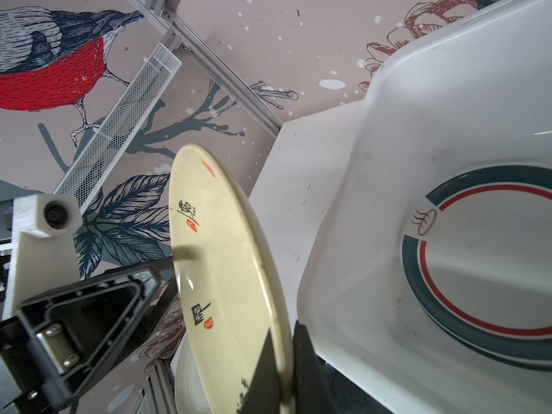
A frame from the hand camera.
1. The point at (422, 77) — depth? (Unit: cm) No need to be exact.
About 26 cm
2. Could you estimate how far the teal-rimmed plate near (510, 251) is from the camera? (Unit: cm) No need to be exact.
About 22 cm
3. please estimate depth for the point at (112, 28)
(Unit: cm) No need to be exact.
About 54 cm
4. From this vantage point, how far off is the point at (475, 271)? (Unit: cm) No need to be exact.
About 23 cm
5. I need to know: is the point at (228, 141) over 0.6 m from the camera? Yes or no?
Yes
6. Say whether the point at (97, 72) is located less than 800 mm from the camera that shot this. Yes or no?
Yes
